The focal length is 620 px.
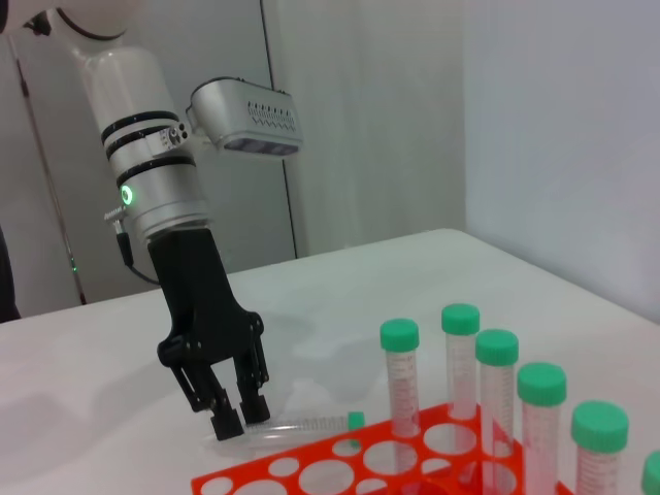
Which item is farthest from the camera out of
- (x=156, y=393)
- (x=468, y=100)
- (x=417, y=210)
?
(x=417, y=210)

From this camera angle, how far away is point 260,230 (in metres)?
2.327

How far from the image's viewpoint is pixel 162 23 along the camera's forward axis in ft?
6.649

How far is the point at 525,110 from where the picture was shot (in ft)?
2.403

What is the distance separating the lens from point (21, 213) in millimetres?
2083

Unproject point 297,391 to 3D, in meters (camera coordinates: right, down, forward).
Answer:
(-0.035, 0.126, 0.550)

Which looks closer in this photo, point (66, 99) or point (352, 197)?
point (352, 197)

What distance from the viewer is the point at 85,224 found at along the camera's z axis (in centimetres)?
214.8

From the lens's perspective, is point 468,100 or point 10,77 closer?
point 468,100

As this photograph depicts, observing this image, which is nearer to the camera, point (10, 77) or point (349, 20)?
point (349, 20)

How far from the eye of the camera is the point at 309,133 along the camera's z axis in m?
1.914

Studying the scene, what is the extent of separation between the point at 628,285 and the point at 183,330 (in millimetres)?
450

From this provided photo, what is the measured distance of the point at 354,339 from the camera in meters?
0.630

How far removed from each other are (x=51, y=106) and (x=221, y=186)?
0.593 metres

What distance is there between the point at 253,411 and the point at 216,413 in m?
0.042

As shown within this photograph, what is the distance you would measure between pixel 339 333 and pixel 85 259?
1768 millimetres

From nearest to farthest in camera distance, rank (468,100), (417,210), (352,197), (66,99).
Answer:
(468,100) → (417,210) → (352,197) → (66,99)

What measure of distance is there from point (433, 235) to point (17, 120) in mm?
1628

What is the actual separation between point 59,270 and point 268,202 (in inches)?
29.82

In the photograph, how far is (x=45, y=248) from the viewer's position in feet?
7.007

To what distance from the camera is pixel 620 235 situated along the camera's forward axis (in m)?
0.636

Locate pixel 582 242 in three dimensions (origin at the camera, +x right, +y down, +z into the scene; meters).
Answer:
(0.269, -0.006, 0.690)

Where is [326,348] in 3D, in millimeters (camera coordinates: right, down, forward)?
(-11, 99, 618)
